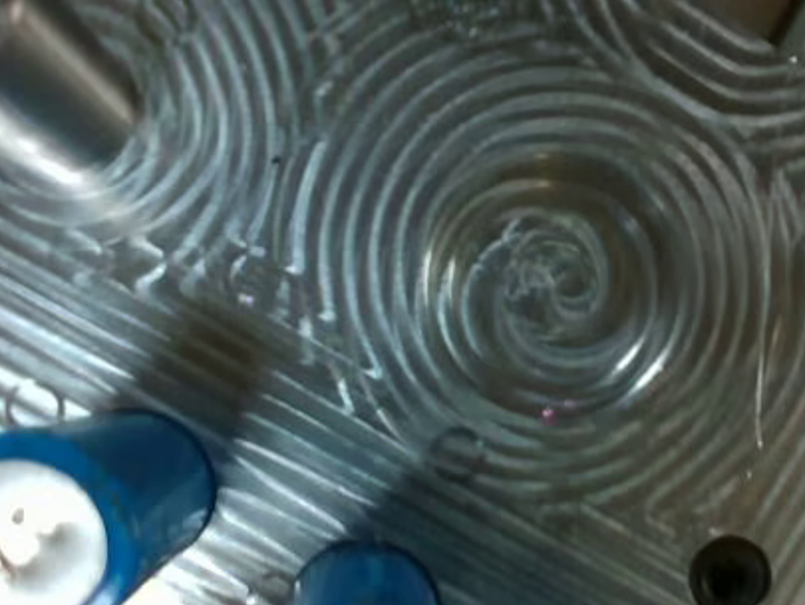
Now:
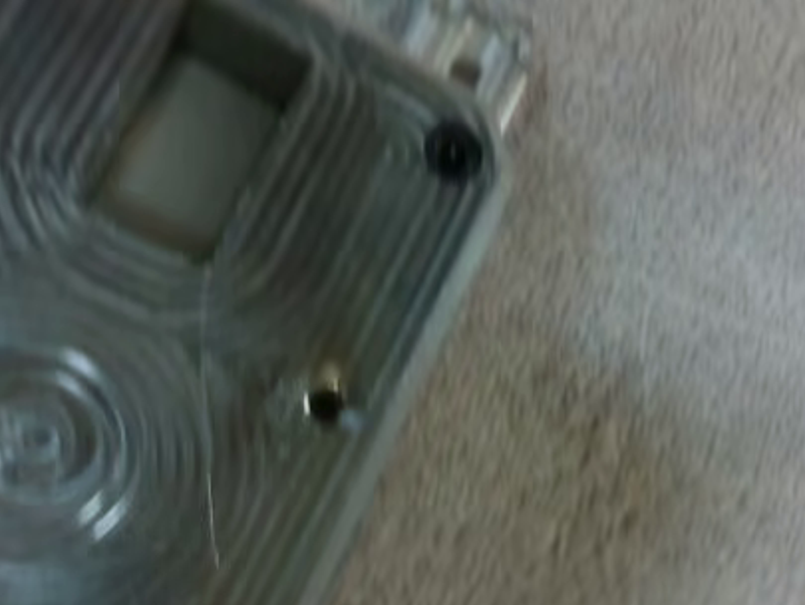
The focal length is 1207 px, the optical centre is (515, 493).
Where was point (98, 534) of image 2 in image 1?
[628, 395]
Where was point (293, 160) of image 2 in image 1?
out of view
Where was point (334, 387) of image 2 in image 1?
out of view
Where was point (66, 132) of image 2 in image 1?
out of view
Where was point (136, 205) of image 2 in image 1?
out of view
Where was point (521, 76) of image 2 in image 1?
out of view
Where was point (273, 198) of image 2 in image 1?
out of view
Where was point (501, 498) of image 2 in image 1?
out of view
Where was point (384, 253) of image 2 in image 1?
out of view
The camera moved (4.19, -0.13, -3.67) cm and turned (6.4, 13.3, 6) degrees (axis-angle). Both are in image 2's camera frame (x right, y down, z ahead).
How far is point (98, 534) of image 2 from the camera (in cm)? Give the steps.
Same point in image 1: (628, 395)
Lens distortion: small
With the camera's turn undone = (628, 395) rotated by (-6.4, -13.3, -6) degrees = (343, 534)
Parallax in x = 343 - 98 = 245 px
Pixels from centre = 343 - 515 = -172 px
Depth = (focal length · move right - pixels from centre · move ahead) / parallax = (1207 · 4.19 - (-172) · (-3.67)) / 245 = (5057.33 - 631.24) / 245 = 4426.09 / 245 = 18.1 cm
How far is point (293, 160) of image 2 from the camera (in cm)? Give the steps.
Same point in image 1: out of view, so can't triangulate
Depth by eye ≈ 19.7 cm
